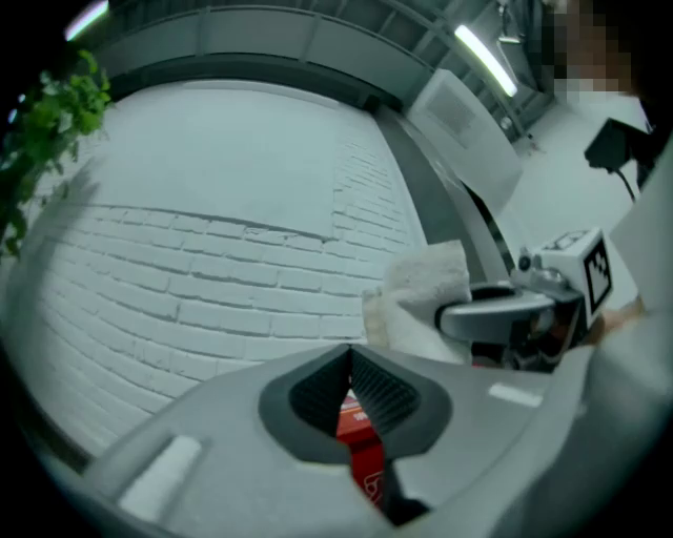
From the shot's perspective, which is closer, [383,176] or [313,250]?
[313,250]

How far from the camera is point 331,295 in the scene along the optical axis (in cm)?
44.6

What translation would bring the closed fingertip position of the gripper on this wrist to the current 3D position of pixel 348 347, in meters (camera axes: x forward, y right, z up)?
(-0.007, -0.004, -0.003)

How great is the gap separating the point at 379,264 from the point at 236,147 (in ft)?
2.65

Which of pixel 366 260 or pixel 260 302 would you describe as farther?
pixel 366 260

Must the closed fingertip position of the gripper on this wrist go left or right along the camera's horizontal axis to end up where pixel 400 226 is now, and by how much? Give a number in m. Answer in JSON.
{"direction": "right", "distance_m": 0.263}

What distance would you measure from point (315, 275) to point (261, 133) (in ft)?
2.70

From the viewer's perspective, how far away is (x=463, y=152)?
1.63 m

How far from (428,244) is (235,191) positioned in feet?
2.66

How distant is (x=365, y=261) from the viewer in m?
0.54

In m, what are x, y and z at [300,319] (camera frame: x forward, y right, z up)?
(0.386, -0.109, -0.138)

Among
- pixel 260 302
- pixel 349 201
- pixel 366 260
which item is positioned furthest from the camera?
pixel 349 201

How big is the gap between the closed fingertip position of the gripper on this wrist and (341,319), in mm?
331

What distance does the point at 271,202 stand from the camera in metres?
0.49

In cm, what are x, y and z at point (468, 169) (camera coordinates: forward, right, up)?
(187.0, 198.2, 153.1)

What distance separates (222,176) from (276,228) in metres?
0.32

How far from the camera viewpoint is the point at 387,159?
1018mm

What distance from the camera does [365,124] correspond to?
126.9cm

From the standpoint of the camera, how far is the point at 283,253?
440mm

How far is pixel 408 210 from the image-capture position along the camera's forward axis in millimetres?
782

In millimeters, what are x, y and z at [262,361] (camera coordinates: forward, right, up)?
(311, -186, -222)

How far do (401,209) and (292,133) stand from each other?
0.75m

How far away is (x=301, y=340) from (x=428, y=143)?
5.452 feet

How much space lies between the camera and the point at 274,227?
459mm

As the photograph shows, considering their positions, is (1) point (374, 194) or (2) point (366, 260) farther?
(1) point (374, 194)

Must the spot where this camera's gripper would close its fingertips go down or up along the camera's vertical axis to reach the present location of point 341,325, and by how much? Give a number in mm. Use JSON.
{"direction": "down", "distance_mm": 109}

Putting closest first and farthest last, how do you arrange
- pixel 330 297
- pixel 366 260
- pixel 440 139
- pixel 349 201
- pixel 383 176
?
pixel 330 297
pixel 366 260
pixel 349 201
pixel 383 176
pixel 440 139
